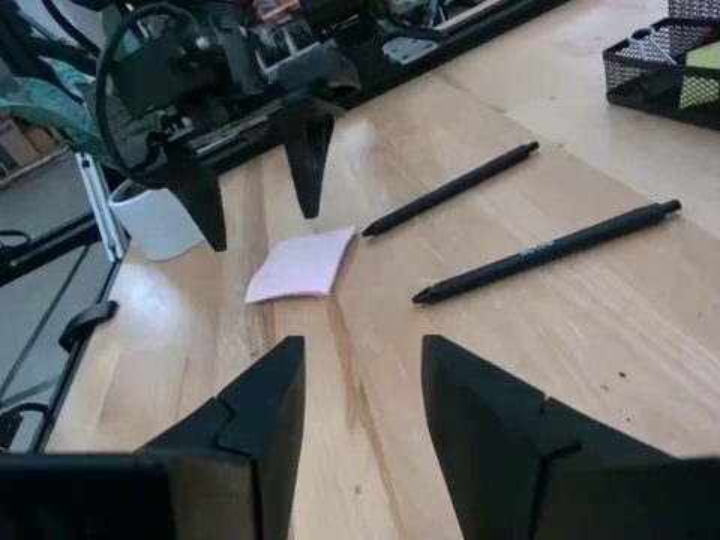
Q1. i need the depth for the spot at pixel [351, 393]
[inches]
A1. 10.2

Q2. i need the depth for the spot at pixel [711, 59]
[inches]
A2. 13.1

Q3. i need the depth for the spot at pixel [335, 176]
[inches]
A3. 18.9

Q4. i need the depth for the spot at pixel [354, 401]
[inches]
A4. 9.9

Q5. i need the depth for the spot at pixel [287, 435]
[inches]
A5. 3.1

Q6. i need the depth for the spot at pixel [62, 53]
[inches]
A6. 19.7

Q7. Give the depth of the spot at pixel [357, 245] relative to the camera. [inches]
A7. 14.5

